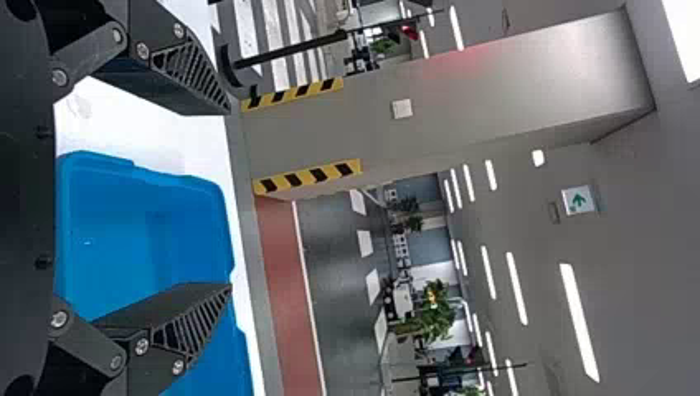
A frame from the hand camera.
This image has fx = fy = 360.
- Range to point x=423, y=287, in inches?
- 381.0 inches
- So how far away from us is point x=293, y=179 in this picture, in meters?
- 2.590 meters
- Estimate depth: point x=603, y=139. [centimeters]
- 282.4 centimeters
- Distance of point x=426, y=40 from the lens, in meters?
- 7.776 meters
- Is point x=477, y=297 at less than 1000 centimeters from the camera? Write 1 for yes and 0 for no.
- 1
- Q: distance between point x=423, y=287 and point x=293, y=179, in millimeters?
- 7889 millimeters
